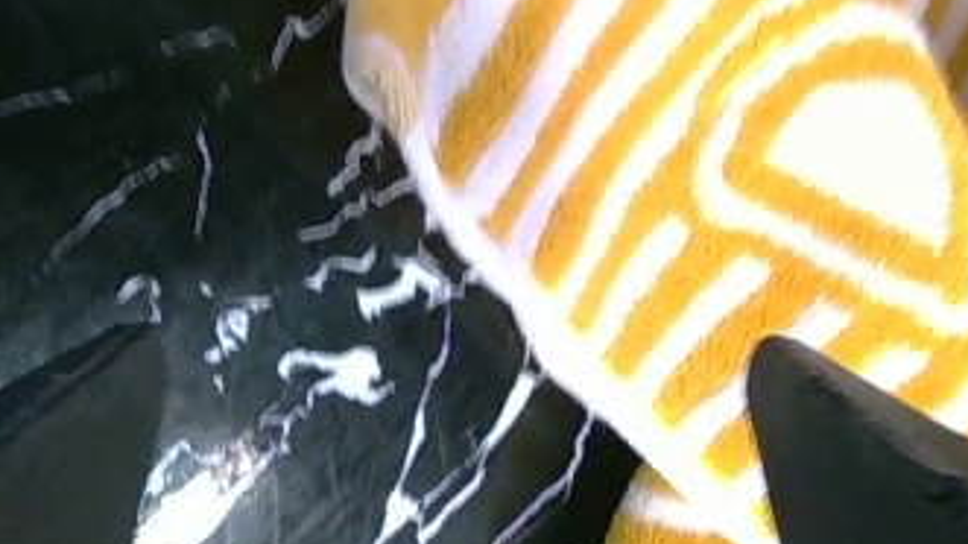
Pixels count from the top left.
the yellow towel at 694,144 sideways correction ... 4.1cm right.
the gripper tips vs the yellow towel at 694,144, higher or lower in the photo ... Lower.
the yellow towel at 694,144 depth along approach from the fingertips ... 5.8cm.
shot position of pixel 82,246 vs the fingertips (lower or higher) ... Higher.
